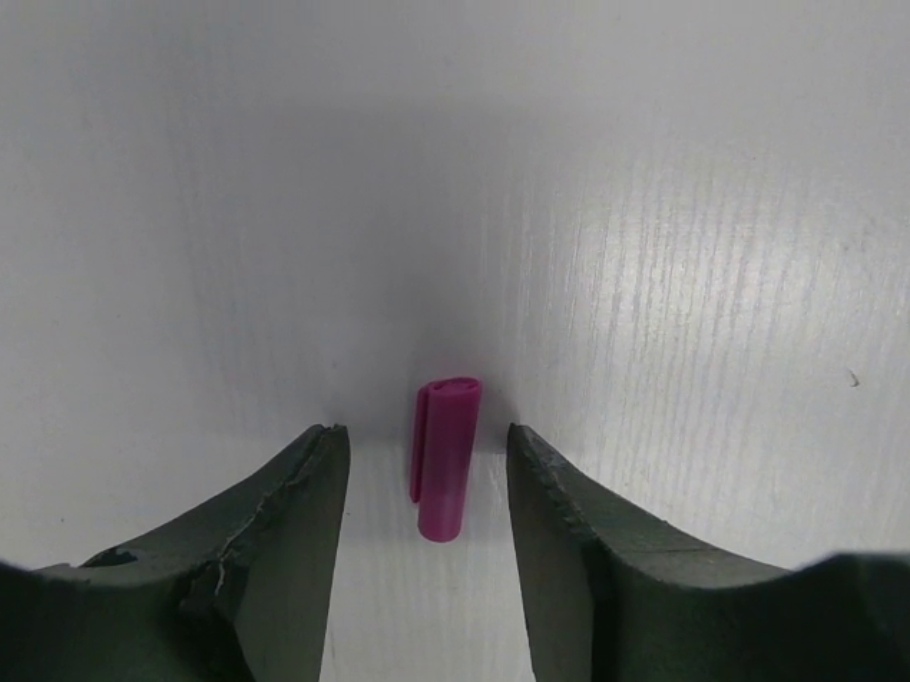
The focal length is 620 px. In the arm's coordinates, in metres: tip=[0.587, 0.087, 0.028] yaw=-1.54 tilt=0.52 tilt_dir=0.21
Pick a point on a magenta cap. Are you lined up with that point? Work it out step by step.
Magenta cap: at (450, 397)
Going straight down, the gripper lands at: (424, 424)
Offset right in the picture ≈ 0.006 m
Offset up in the picture ≈ 0.008 m
Picture right, in the arm's axes = (cos(yaw), sin(yaw)) = (cos(-1.54), sin(-1.54)) = (0.031, -1.000)
Picture up, in the arm's axes = (-sin(yaw), cos(yaw)) = (1.000, 0.031)
Move = offset right × picture right + offset up × picture up = 0.006 × (0.031, -1.000) + 0.008 × (1.000, 0.031) = (0.008, -0.006) m
Target = tip + move = (0.587, 0.087) + (0.008, -0.006) = (0.595, 0.081) m
Distance to move = √(0.008² + (-0.006)²) = 0.010 m
Lined up (within 0.02 m)? 0.010 < 0.02, so yes
